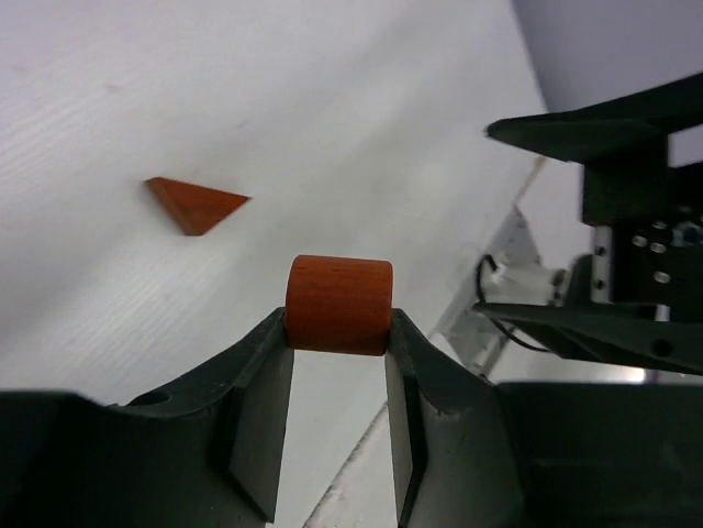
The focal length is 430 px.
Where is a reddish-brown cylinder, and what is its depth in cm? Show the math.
Pixel: (337, 297)
Endpoints: (285, 301), (392, 309)
Apparent span = sqrt((392 - 285)^2 + (309 - 301)^2) = 107 px
Real span: about 3.3 cm
Depth = focal length * real span / apparent span = 430 * 3.3 / 107 = 13.3 cm
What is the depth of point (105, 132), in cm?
25.7
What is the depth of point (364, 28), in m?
0.40
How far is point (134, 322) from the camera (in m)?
0.26
